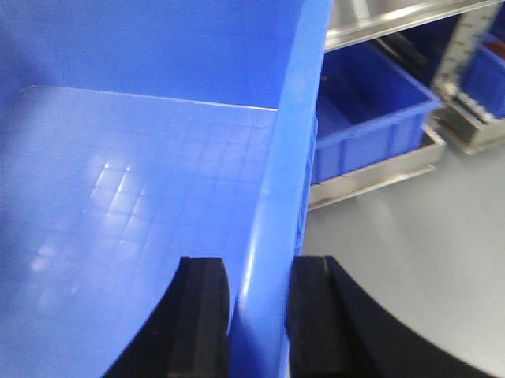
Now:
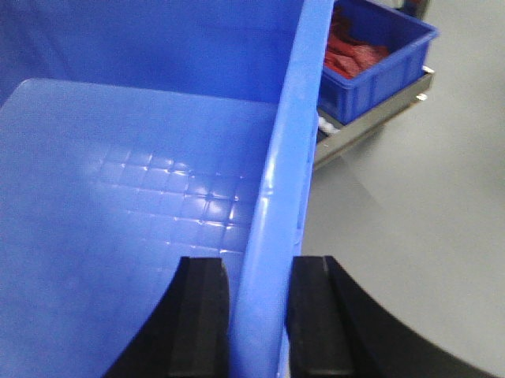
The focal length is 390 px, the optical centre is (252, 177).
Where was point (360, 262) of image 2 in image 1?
[360, 262]
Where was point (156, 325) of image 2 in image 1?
on the gripper
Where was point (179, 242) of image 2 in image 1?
[176, 242]
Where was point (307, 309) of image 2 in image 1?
on the gripper
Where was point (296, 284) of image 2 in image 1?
on the gripper
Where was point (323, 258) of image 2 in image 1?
on the gripper
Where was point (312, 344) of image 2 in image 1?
on the gripper
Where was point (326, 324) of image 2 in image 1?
on the gripper
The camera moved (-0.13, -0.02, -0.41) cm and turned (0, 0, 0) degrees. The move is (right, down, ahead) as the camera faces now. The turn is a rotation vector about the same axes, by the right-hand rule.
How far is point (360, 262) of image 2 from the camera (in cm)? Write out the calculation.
Match in image 1: (360, 262)
Lens distortion: small
Corrected for the turn = (360, 262) rotated by (0, 0, 0) degrees = (360, 262)
Parallax in x = 360 - 360 = 0 px, too small to triangulate
Depth by eye ≈ 101.3 cm
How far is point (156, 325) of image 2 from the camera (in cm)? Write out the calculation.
Match in image 1: it moves with the camera, so can't triangulate
Depth by eye ≈ 8.5 cm
